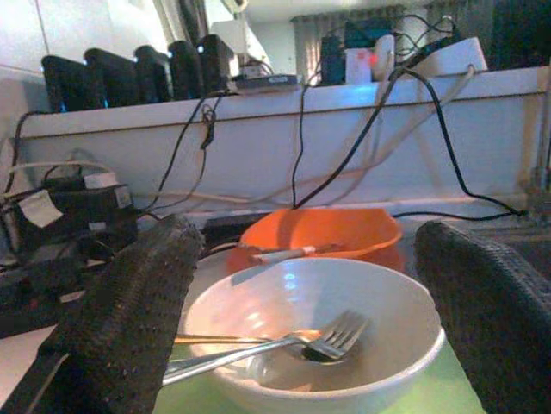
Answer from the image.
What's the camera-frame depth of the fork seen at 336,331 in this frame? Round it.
It's 26 centimetres away.
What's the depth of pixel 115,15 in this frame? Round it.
It's 98 centimetres away.
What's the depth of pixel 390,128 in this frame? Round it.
It's 55 centimetres away.
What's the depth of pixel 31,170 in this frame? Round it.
It's 62 centimetres away.
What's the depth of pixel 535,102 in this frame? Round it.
It's 52 centimetres away.
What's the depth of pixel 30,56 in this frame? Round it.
It's 68 centimetres away.
